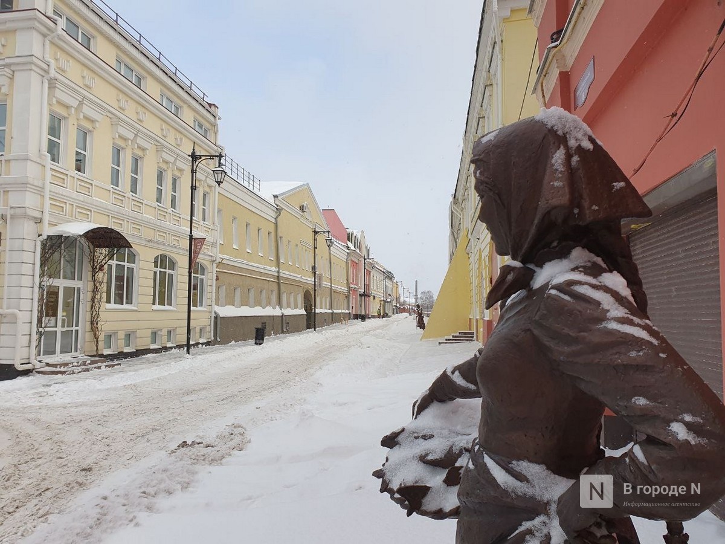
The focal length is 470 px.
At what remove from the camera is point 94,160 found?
47.6ft

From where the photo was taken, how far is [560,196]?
107 cm

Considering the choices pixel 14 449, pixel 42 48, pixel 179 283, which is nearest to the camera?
pixel 14 449

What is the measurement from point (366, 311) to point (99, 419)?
65.5 meters

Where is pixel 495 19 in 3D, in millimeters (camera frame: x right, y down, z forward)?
(3358, -6358, 11727)

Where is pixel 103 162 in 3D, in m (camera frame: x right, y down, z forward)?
(-8.32, -3.52, 14.92)

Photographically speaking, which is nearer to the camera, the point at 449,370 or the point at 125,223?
the point at 449,370

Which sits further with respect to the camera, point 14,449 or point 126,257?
point 126,257

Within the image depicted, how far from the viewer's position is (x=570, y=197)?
3.51 ft

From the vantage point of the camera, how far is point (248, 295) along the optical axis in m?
25.9

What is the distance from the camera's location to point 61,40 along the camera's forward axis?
13.0m

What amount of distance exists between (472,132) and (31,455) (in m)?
18.0

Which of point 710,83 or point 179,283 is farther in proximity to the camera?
point 179,283

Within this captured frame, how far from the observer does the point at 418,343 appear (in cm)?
2009

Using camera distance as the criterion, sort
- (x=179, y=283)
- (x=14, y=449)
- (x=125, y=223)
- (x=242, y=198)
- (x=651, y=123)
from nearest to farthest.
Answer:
1. (x=651, y=123)
2. (x=14, y=449)
3. (x=125, y=223)
4. (x=179, y=283)
5. (x=242, y=198)

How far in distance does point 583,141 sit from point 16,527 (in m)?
4.87

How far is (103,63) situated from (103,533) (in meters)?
15.4

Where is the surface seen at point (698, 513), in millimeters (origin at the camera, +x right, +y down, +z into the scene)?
(597, 429, 828)

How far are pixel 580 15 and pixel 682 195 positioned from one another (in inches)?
125

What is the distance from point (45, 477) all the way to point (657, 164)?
6.61m

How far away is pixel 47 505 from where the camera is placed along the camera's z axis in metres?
4.20

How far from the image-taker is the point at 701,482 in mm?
821

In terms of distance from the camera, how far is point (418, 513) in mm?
1434
